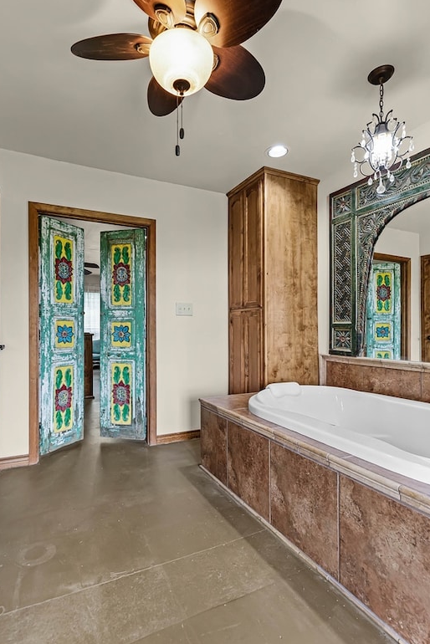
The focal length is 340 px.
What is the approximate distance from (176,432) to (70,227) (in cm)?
210

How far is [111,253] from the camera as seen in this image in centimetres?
323

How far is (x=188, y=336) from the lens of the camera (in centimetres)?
324

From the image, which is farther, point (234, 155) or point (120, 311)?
point (120, 311)

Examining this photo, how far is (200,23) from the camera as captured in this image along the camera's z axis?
46.3 inches

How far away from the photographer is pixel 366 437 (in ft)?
4.87

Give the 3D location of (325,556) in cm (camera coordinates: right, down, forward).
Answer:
(45, 97, 146)

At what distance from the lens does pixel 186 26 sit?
4.05 feet

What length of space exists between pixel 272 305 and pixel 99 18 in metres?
2.13

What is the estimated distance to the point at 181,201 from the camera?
3.23m

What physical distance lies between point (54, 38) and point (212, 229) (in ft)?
6.57

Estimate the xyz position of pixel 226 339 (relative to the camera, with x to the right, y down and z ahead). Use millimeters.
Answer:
(105, 167, 3427)

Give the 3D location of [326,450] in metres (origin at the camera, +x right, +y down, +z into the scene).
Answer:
(0.47, 0.54, 1.49)

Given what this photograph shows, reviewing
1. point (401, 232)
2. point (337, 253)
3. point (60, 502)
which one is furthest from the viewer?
point (337, 253)

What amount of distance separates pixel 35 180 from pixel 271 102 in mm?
1865

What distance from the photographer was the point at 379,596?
4.08 feet

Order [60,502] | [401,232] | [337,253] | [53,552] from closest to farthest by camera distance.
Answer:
[53,552] < [60,502] < [401,232] < [337,253]

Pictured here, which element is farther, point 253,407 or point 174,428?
point 174,428

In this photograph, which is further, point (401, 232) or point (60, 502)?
point (401, 232)

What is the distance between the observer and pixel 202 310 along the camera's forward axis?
10.9 feet

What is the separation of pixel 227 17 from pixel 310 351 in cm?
247

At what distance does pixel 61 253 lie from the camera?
294 cm

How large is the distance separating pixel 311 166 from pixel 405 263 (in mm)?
1088
